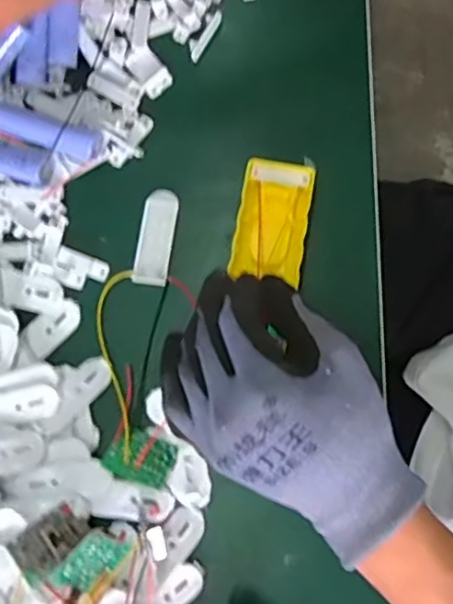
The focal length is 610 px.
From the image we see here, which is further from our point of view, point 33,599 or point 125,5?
point 125,5

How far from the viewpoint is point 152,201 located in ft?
1.246

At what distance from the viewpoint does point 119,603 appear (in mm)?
343

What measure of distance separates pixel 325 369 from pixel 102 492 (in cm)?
14.4

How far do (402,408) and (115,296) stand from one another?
9.45 inches

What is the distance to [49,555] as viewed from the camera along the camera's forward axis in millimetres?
328

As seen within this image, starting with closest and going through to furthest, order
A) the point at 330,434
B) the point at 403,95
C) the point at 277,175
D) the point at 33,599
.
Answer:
the point at 330,434
the point at 33,599
the point at 277,175
the point at 403,95

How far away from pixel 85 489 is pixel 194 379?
0.298 feet

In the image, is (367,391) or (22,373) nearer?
(367,391)

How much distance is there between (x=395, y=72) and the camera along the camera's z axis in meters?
1.168

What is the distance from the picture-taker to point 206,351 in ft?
1.042

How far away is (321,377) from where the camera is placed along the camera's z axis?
0.300 meters

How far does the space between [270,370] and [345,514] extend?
8.3 centimetres

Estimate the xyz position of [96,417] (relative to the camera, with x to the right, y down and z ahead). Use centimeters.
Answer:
(-7.2, 6.4, 36.9)

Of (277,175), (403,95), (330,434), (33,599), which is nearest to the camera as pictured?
(330,434)

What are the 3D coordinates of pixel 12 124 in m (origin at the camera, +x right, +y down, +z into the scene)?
(-0.128, -0.108, 0.374)

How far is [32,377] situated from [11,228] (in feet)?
0.307

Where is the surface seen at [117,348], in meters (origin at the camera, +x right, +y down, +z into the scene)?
(-0.062, 0.025, 0.369)

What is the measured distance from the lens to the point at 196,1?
0.402 metres

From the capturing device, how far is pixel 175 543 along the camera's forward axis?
354mm

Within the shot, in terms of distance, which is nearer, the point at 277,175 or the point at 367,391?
the point at 367,391

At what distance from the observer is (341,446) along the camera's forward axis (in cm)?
29.6

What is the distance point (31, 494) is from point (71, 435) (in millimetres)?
34
